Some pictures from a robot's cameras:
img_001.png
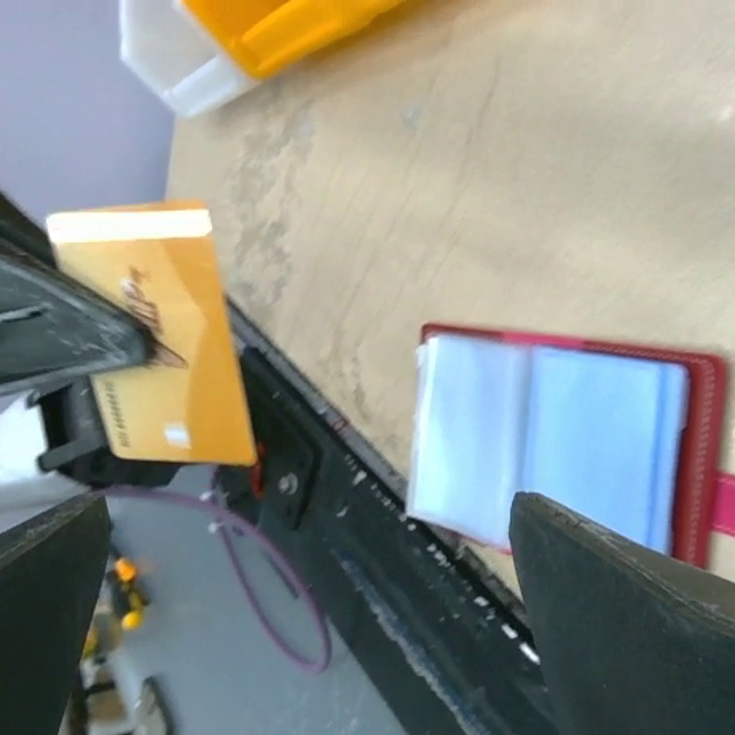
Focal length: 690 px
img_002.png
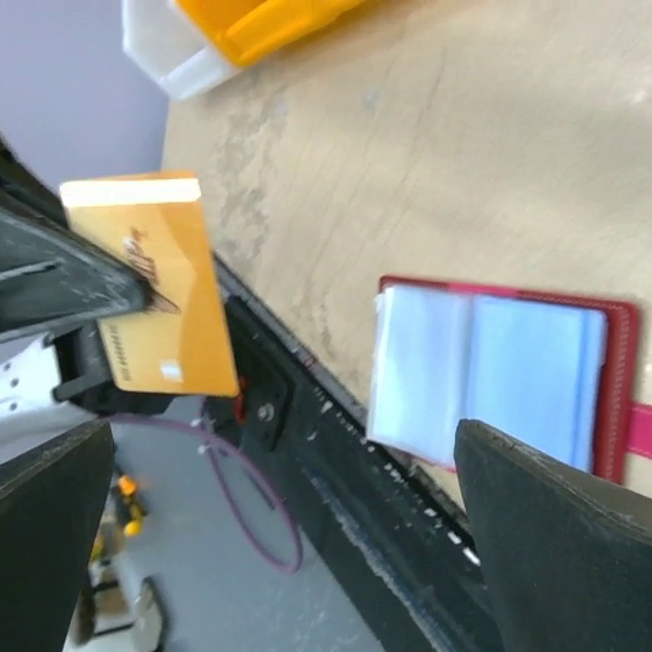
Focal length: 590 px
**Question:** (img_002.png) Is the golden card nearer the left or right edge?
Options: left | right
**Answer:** left

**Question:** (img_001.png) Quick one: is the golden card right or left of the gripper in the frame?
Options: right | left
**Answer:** left

